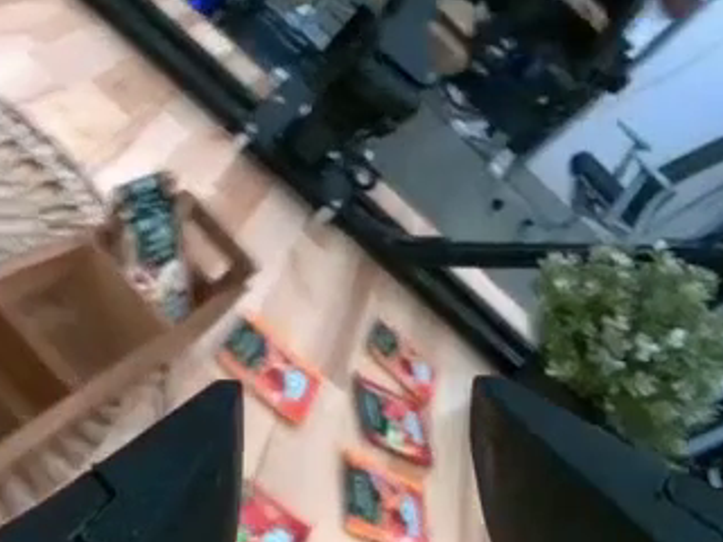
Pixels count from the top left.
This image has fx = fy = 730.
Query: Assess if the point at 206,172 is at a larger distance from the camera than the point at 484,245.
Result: No.
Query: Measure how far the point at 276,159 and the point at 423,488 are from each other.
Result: 33.8 cm.
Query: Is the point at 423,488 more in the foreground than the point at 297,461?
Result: No.
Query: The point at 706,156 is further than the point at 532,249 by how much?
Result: 361.4 cm.
